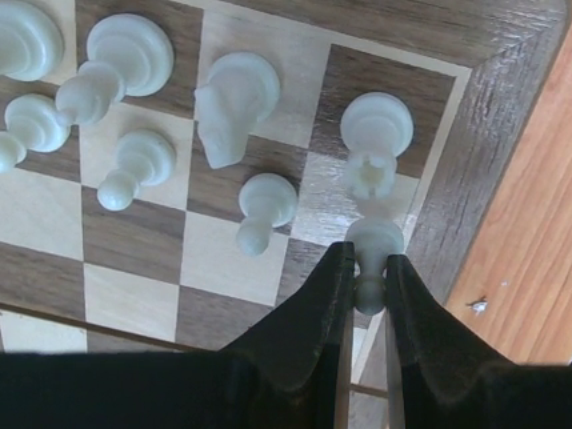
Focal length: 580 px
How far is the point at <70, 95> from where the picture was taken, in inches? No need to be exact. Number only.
5
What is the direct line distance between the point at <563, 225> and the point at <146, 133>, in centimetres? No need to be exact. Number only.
13
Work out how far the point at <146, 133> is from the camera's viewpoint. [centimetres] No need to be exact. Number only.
16
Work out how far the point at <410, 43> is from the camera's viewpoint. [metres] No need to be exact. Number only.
0.13
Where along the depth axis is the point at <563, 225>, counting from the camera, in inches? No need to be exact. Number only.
7
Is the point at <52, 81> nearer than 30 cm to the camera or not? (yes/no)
yes
